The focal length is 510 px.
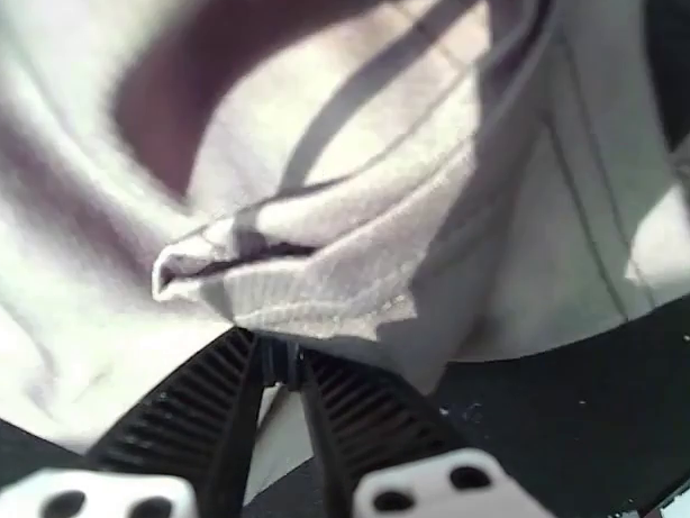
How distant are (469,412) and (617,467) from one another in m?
0.065

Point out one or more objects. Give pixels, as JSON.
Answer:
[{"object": "shirt", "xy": [352, 191]}]

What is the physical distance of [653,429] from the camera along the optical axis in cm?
17.1

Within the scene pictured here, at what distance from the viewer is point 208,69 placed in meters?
0.095

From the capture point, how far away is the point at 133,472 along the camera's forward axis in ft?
0.257

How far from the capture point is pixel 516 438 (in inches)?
6.89

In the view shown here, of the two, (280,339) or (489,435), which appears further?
(489,435)

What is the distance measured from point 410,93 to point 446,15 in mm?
14

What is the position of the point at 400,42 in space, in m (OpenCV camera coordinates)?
(0.010, -0.039, 0.092)

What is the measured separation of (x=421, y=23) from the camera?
0.089 meters

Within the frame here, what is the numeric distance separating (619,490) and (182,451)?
0.589 feet

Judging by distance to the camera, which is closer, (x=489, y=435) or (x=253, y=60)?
(x=253, y=60)

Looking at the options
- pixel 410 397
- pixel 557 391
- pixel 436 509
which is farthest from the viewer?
pixel 557 391

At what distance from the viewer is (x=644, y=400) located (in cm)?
16.0

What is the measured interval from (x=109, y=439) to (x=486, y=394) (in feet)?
0.366

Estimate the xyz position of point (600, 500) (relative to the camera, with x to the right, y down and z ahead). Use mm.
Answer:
(98, 93, 201)

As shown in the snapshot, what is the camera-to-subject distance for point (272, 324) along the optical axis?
123mm

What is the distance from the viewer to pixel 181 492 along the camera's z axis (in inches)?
2.83
